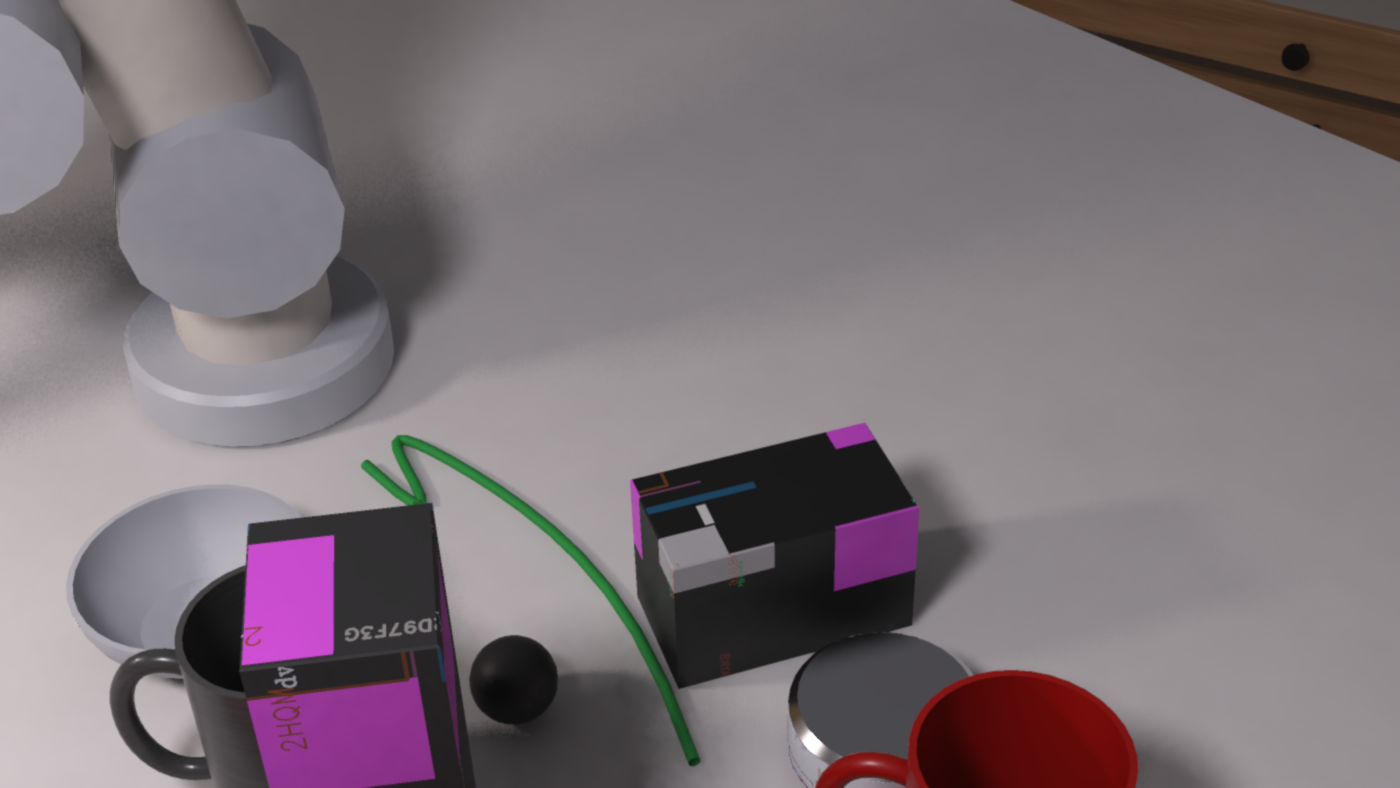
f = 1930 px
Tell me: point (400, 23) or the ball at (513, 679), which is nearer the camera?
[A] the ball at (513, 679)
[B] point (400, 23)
A
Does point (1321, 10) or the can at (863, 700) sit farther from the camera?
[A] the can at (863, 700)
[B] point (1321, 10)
B
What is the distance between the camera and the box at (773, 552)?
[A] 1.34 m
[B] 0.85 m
B
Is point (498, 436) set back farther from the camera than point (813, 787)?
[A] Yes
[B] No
A
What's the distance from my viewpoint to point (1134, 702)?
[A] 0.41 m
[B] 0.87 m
B
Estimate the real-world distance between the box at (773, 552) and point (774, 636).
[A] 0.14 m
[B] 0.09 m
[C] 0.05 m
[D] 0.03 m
C
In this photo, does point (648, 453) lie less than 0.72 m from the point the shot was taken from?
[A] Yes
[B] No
B
